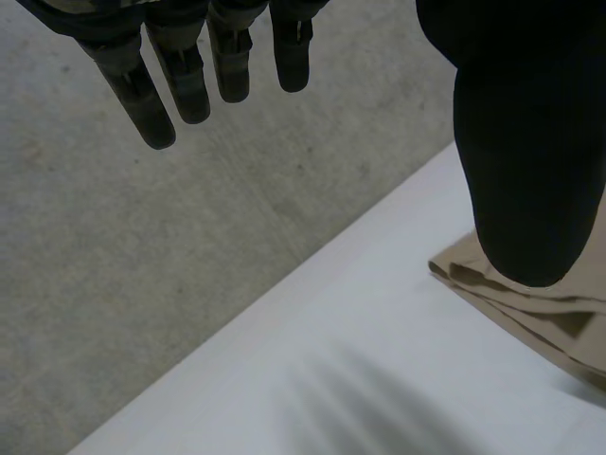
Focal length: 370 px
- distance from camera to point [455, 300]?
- 33.7 centimetres.
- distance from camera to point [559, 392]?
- 21.2 centimetres.
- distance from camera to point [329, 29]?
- 72.3 centimetres.
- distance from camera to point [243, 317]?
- 65.0 centimetres.
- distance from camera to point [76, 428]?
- 59.3 centimetres.
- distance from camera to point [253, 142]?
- 68.0 centimetres.
